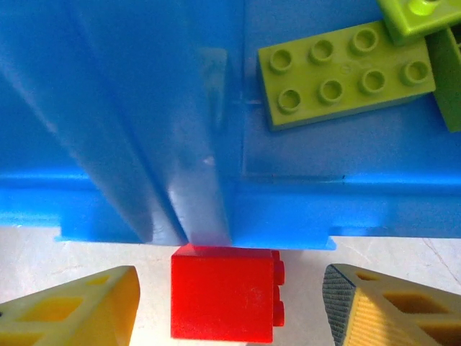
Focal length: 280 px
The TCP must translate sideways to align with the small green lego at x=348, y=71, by 46 mm to the right.
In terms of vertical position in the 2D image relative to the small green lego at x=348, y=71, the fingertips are further down.
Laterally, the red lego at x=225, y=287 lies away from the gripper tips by 2 mm to the left.
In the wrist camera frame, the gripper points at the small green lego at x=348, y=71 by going up.
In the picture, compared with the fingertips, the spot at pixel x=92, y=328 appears lower.
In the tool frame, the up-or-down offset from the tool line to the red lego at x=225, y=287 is 12 mm down.
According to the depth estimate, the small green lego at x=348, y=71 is 110 mm from the camera.
